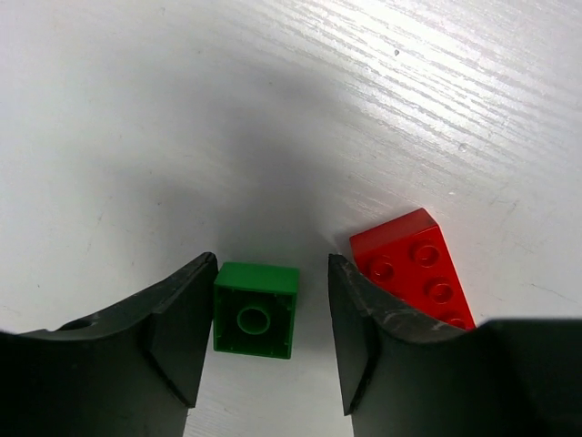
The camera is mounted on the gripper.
> What's the fingertip-to-target distance if the target is the green lego? Tell me briefly.
1.6 cm.
